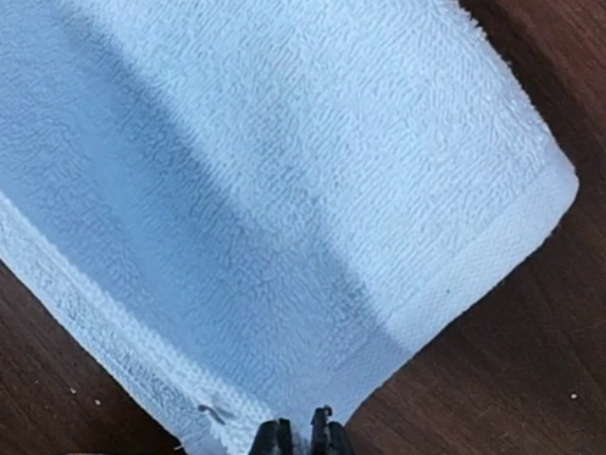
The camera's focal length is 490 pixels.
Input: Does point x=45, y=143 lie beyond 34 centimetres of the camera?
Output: nope
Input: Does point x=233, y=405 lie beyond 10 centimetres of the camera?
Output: yep
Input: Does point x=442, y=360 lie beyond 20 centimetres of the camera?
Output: nope
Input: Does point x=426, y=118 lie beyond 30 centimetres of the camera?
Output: nope
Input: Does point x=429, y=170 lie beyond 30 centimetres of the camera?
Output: nope
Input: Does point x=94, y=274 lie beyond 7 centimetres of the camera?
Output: yep
